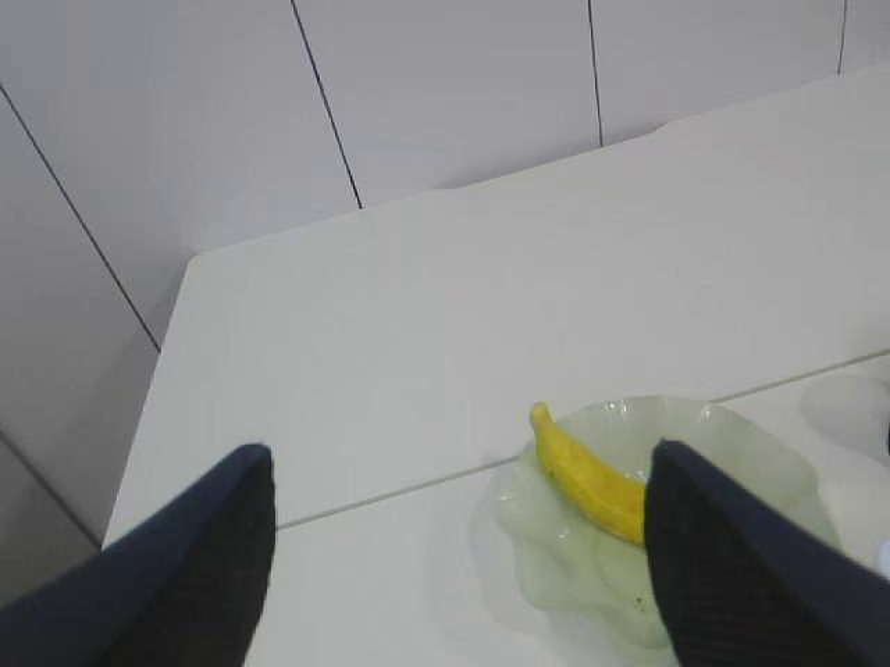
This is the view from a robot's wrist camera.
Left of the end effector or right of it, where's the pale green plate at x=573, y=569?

right

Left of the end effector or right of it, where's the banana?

right

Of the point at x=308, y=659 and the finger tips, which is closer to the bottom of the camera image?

the point at x=308, y=659

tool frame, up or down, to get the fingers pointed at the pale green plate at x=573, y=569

down

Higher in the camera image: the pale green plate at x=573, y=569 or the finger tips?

the finger tips

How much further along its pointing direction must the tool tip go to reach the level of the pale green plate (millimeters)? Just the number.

299

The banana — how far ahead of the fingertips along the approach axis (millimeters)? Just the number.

325

